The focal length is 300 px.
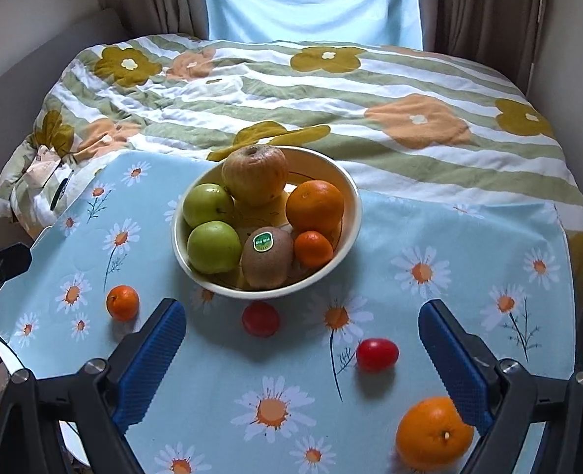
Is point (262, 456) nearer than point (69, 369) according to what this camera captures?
Yes

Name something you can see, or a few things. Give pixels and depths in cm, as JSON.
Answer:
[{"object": "cream bowl", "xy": [351, 190], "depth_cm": 30.8}, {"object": "small tangerine", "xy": [122, 302], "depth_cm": 26.9}]

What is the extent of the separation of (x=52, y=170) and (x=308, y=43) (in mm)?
1121

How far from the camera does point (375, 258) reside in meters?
0.30

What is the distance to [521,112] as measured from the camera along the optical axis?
0.69 meters

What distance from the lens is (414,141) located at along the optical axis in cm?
65.0

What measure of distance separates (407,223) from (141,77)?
122.5 centimetres

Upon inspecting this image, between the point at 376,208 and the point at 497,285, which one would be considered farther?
the point at 376,208

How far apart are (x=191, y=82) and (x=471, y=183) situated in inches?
39.99

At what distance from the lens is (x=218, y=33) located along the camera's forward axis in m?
1.39

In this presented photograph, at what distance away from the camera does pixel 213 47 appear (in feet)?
3.64

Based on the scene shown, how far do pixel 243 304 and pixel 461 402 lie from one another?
23.6 centimetres

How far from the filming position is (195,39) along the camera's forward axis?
4.198 feet

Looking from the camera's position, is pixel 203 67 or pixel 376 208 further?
pixel 203 67

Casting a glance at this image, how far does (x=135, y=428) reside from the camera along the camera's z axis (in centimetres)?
21.6

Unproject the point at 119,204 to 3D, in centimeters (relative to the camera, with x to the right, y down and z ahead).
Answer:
(-25.5, -4.4, 39.3)

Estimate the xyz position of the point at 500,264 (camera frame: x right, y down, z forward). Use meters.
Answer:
(0.225, 0.033, 0.269)

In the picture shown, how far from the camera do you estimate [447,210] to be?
1.059ft
